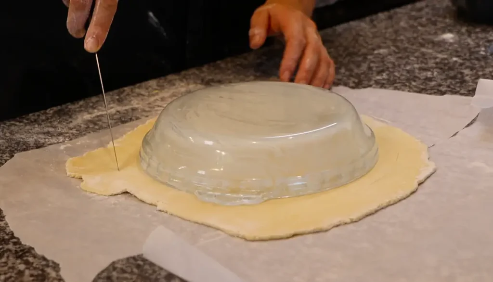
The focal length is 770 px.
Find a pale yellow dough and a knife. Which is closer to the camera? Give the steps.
Pale yellow dough: at (273, 212), depth ≈ 72.8 cm
Knife: at (106, 112), depth ≈ 90.9 cm
Comparison: 72.8 < 90.9
Closer: pale yellow dough
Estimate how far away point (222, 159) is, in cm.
75.7
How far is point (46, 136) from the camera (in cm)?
92.4
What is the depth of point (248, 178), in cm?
75.1
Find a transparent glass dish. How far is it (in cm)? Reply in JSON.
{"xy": [258, 142], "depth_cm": 75.4}
